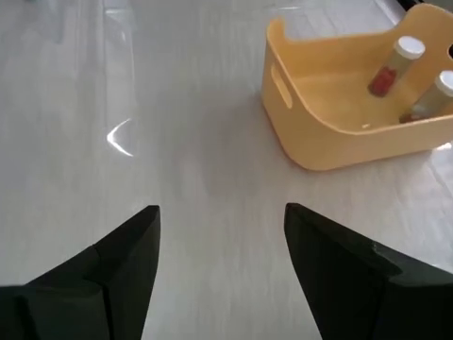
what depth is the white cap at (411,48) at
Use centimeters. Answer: 29.4 cm from the camera.
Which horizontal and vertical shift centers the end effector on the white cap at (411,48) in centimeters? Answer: About 19.3 cm right and 6.1 cm up.
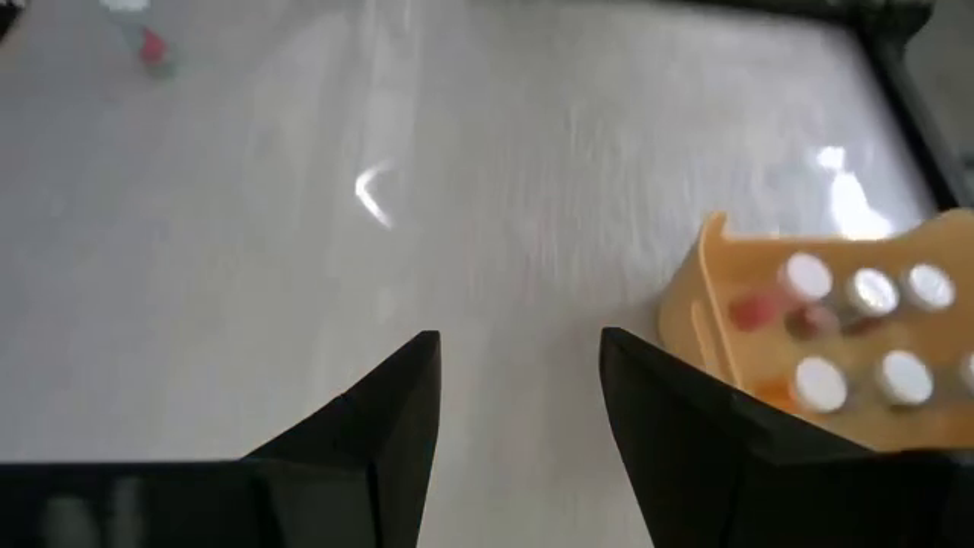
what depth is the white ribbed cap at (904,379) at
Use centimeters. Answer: 24.6 cm from the camera.
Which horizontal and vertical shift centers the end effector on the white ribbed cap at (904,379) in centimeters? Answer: About 20.0 cm right and 8.0 cm down.
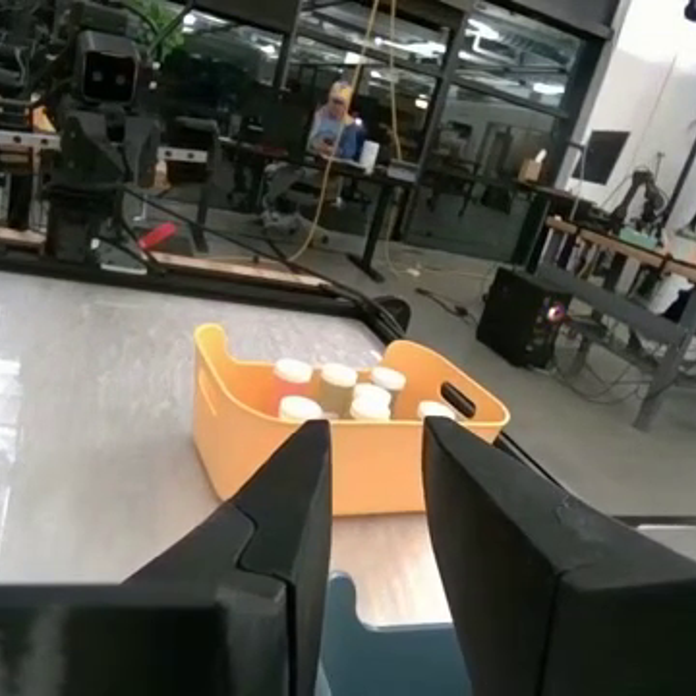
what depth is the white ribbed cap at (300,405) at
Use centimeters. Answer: 38.8 cm from the camera.
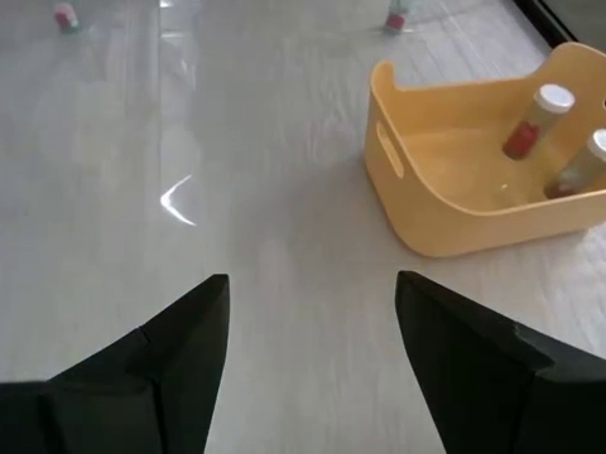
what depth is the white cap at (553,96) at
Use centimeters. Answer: 30.8 cm from the camera.
